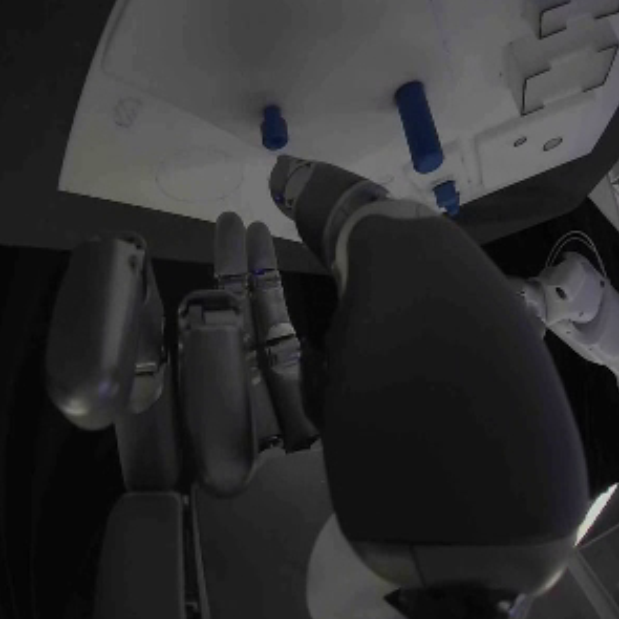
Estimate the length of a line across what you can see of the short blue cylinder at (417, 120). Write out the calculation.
True size ~ 3.8 cm
Endpoints: (407, 82), (430, 170)
Size in the image = sqrt((430 - 407)**2 + (170 - 82)**2) = 91 px
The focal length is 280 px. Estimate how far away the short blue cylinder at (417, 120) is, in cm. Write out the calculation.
Distance from the camera = focal length * true size / size in the image = 280 * 3.8 / 91 = 11.7 cm
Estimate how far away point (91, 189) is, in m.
0.144
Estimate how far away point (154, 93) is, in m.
0.092
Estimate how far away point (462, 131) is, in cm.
19.3
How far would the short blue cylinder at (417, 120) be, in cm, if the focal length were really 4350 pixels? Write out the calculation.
Distance from the camera = focal length * true size / size in the image = 4350 * 3.8 / 91 = 181.6 cm
